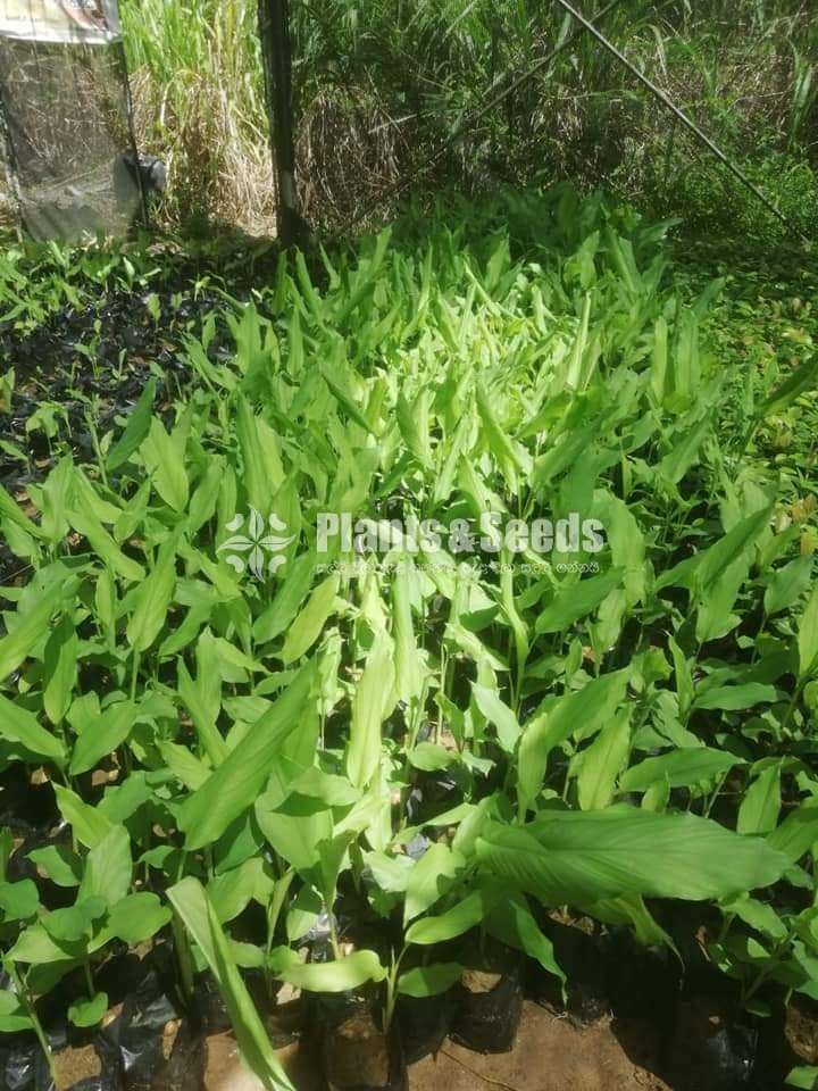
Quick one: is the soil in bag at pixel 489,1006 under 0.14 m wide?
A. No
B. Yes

B

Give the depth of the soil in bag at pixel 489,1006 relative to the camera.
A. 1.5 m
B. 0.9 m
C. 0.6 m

A

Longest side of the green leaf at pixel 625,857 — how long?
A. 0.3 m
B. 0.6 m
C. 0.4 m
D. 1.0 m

A

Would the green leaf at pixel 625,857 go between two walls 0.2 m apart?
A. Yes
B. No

A

